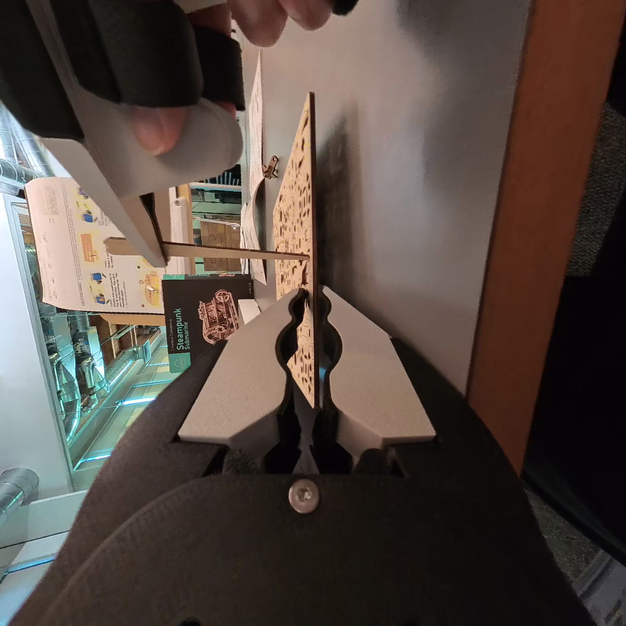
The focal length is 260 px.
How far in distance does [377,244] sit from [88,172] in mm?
111

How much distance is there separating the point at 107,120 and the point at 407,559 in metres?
0.142

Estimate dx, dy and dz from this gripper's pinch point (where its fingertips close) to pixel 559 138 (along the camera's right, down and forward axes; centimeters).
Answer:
(5.9, -2.7, -9.0)

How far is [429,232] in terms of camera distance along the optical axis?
0.277ft

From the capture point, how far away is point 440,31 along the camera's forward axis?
77mm

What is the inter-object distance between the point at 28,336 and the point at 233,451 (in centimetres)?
343.8

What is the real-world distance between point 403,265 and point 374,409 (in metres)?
0.054

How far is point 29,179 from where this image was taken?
2542 mm

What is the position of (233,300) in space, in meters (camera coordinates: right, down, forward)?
(-0.165, -0.026, 0.549)

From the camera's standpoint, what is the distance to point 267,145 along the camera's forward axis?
0.332 meters

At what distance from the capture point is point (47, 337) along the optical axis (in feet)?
9.750

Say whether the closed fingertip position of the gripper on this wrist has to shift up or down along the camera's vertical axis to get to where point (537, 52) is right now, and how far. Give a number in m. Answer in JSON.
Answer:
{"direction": "up", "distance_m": 0.042}

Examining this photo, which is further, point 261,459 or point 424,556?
point 261,459

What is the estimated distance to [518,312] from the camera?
72mm

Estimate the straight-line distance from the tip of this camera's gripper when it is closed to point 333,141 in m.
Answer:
0.083

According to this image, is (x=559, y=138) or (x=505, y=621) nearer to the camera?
(x=505, y=621)

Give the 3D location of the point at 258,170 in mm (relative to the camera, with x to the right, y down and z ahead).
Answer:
(-79, -207, 383)

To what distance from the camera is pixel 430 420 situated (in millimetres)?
68

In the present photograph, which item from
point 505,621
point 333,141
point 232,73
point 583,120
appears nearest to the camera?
point 505,621

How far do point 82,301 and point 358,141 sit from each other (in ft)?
2.383

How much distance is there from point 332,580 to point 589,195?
0.879 m

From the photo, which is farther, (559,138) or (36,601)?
(559,138)

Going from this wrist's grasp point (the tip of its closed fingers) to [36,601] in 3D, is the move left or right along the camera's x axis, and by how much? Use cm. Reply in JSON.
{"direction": "left", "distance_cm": 4.4}

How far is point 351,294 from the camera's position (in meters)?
0.138

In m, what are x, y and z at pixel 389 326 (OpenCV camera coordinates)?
(0.031, 0.005, 0.108)

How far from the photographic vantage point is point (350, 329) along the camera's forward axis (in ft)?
0.329

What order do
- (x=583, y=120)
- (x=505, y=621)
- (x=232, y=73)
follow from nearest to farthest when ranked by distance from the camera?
1. (x=505, y=621)
2. (x=583, y=120)
3. (x=232, y=73)
